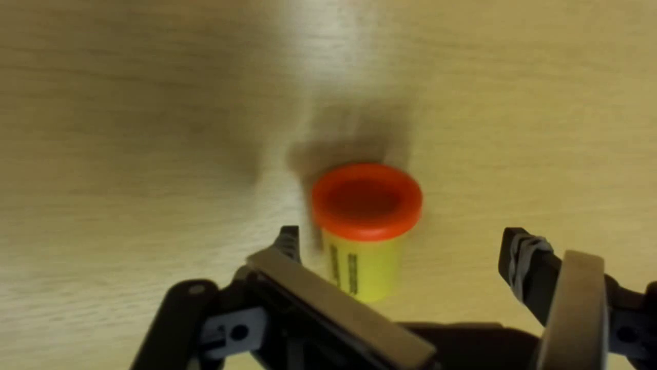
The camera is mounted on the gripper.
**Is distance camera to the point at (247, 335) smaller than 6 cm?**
no

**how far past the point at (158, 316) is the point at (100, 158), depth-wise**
6.4 cm

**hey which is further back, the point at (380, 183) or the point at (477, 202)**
the point at (477, 202)

